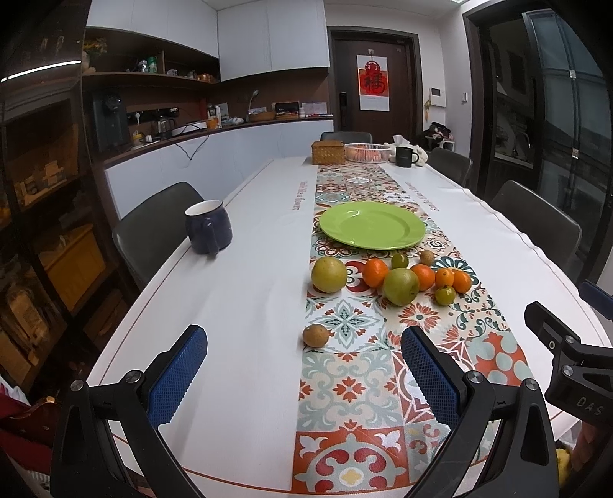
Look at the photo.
[request] which is smaller irl, the yellow pear at (329, 275) or the dark blue mug at (208, 225)
[reply] The yellow pear.
[request] What depth direction, closer to the camera or farther from it, takes the empty green plate at (372, 224) to the green apple at (401, 286)?
[reply] Closer.
[request] In this photo, with respect to the green apple at (401, 286), does the dark blue mug at (208, 225) appear left or right?
[reply] Left.
[request] Which way, left or right, should the yellow pear at (329, 275) be dragged across the image to reach the small brown fruit at (426, 256)?
[reply] Right.
[request] In the picture, would the dark blue mug at (208, 225) be moved right or left to get to the empty green plate at (372, 224)?
[reply] Right.
[request] Does the yellow pear at (329, 275) lie closer to the camera than the empty green plate at (372, 224), or farther from it?
[reply] Closer.
